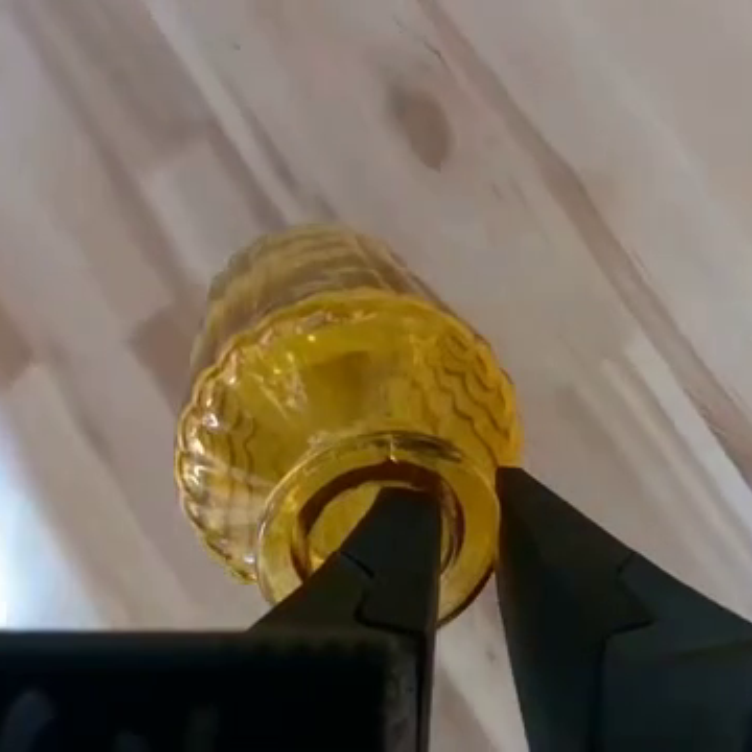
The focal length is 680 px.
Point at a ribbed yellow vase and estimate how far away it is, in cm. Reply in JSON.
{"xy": [354, 393], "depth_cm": 10.3}
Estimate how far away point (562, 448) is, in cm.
24.8
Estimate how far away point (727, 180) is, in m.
0.228
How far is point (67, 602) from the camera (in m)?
0.308
